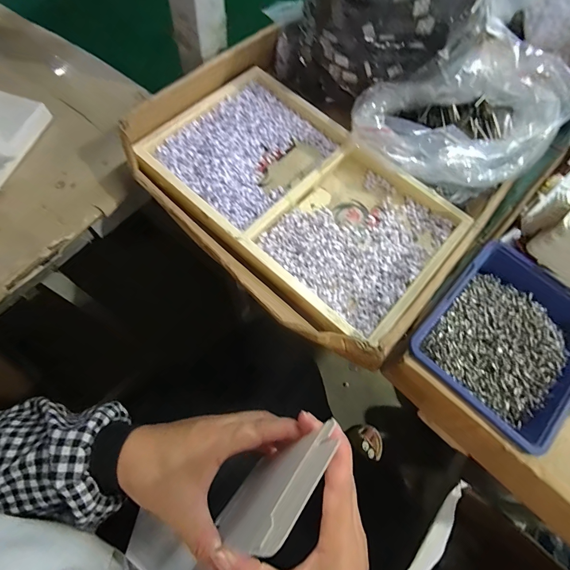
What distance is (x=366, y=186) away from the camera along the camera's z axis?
39.2 cm

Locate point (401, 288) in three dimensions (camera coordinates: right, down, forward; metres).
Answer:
(0.117, 0.004, 0.339)

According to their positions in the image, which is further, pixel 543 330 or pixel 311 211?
pixel 311 211

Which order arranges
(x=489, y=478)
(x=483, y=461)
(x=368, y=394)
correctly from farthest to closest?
1. (x=368, y=394)
2. (x=489, y=478)
3. (x=483, y=461)

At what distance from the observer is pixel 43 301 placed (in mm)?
528

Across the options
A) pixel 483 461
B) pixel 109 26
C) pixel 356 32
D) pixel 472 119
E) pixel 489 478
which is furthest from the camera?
pixel 489 478

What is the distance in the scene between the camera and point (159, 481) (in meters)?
0.232

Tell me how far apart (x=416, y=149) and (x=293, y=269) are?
7.15 inches

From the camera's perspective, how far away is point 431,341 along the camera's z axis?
29.0cm

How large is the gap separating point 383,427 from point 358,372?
0.555 ft

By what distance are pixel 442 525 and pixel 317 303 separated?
1.813 ft

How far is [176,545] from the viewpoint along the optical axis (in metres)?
0.319

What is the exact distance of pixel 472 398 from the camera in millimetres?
272

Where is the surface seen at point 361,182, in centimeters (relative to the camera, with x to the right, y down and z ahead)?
(8.9, -11.9, 39.2)

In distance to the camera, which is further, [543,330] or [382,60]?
[382,60]

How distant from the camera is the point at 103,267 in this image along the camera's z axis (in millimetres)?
569

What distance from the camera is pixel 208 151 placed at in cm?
36.7

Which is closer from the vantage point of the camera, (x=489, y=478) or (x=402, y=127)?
(x=402, y=127)

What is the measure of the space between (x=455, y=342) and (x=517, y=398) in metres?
0.063

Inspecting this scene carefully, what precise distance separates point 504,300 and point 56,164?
1.602ft

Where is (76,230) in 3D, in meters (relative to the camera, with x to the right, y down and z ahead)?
(-0.219, -0.057, 0.353)

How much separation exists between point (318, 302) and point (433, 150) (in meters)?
0.199

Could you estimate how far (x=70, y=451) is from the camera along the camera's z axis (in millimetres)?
231
